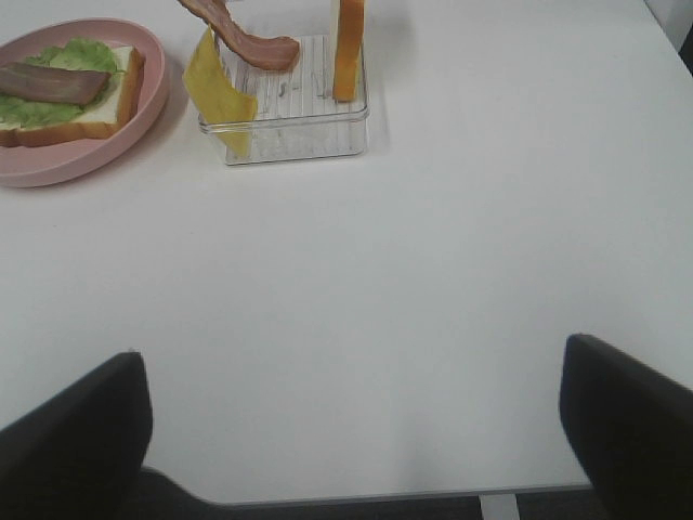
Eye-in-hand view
Prompt: How far in front of the tool tip does the pink plate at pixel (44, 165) sit along the gripper's pointing direction, ignoring sideways offset (inches)? Just the number.
Response: 14.2

Prompt: How far away from the viewer does the cheese slice at pixel (342, 62) sit (inches)? Just the number.
Response: 17.8

Prompt: Could you tell me how far to the left or right the pink plate is from the fingers (inches)? Just the number. Count right as positive.
Response: -9.8

